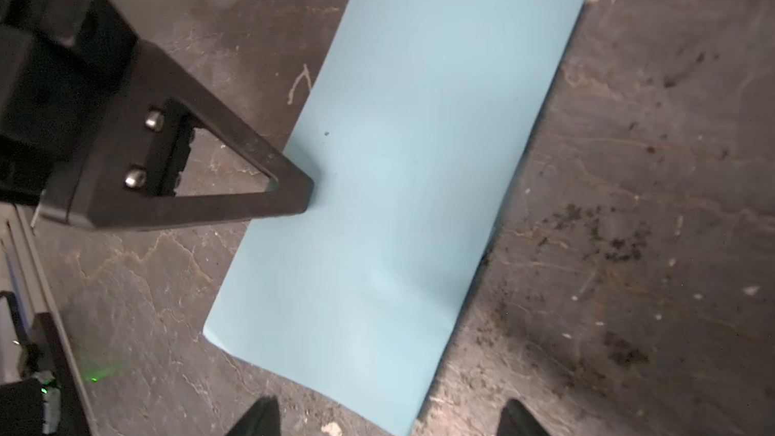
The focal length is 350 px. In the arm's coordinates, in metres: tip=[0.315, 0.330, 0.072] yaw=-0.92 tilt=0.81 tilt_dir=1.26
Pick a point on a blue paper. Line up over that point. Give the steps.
Blue paper: at (343, 291)
Spot straight below the gripper: (459, 365)
Error right in the image: about -0.053 m
Error up in the image: about 0.029 m
Image right, in the arm's axes = (cos(yaw), sin(yaw)) = (cos(-0.92), sin(-0.92)) = (0.606, -0.796)
Image up, in the arm's axes = (-sin(yaw), cos(yaw)) = (0.796, 0.606)
Move = error right * image right + error up * image up = -0.053 * (0.606, -0.796) + 0.029 * (0.796, 0.606) = (-0.009, 0.060) m
Goal = tip + move = (0.315, 0.330) + (-0.009, 0.060) = (0.306, 0.390) m
Length of the move = sqrt((-0.009)^2 + 0.060^2) = 0.061 m
Lined up to begin with (within 0.02 m)? 0.061 >= 0.02, so no
